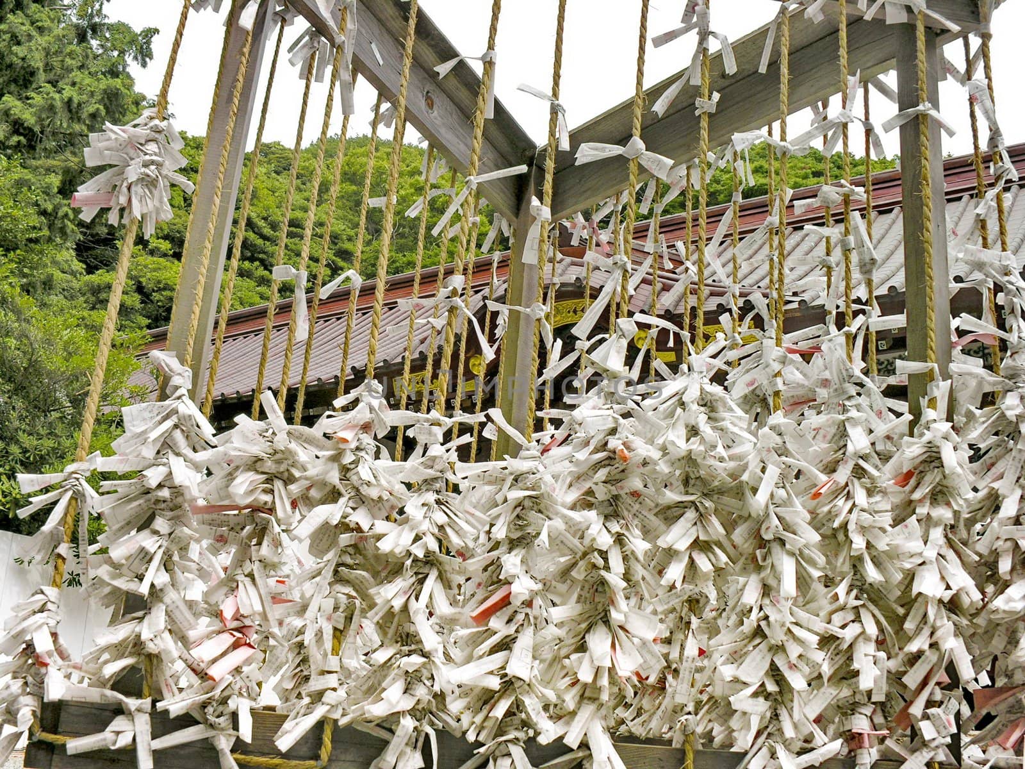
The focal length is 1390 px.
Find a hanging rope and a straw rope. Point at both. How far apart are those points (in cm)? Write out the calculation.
Hanging rope: pixel (781, 196), depth ≈ 239.0 cm
Straw rope: pixel (240, 230), depth ≈ 272.0 cm
Offset in the image plane ≈ 99.8 cm
Depth offset = 272.0 − 239.0 = 33.0 cm
Total distance = √(offset in the image plane² + depth offset²) = √(99.8² + 33.0²) = 105.1 cm
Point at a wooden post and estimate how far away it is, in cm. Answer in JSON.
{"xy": [915, 214], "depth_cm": 250.6}
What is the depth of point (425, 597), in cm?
211.2
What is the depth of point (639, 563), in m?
2.136
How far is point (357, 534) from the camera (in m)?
2.152
